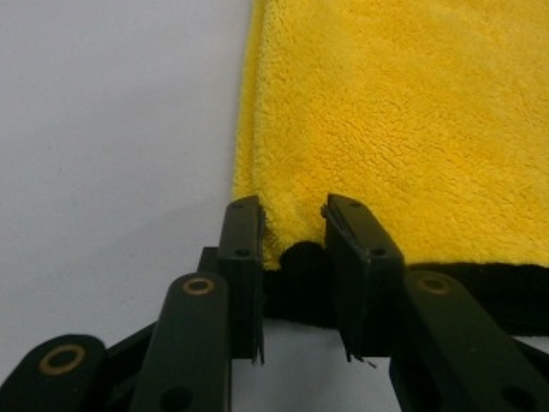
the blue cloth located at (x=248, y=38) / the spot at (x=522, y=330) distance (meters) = Blue cloth not visible
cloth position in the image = (x=441, y=129)
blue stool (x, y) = Not in this picture
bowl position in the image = No bowl in this image
